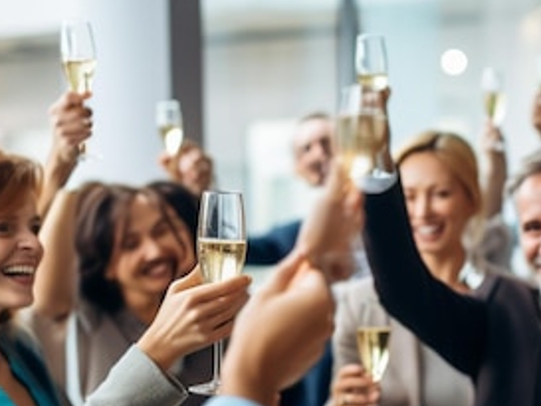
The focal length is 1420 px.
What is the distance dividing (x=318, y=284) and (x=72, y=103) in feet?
5.67

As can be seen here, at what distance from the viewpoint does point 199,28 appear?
4704mm

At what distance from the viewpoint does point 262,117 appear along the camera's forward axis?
5.43 meters

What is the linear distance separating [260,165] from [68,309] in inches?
88.4

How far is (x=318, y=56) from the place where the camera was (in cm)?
572

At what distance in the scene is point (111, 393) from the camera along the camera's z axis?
167 centimetres

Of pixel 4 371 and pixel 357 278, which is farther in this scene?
pixel 357 278

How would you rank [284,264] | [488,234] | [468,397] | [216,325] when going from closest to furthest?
[284,264] → [216,325] → [468,397] → [488,234]

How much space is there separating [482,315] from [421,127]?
356 cm

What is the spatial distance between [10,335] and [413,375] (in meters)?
1.26

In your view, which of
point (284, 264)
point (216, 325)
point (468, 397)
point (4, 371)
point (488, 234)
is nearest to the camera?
point (284, 264)

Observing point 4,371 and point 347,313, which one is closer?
point 4,371

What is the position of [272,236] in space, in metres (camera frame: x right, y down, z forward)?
(0.01, 0.10, 4.28)

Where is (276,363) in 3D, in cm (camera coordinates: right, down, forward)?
(1, 14, 123)

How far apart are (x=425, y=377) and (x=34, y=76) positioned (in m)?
2.18

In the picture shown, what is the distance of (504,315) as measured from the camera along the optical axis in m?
2.59

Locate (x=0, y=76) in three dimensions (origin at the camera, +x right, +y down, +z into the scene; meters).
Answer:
(-0.88, -0.42, 4.79)

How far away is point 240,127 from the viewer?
17.5 ft

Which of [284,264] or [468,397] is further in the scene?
[468,397]

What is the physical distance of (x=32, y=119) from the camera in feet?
15.9

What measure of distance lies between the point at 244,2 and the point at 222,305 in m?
3.94

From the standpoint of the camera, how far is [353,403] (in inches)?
116

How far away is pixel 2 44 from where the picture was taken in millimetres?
4800
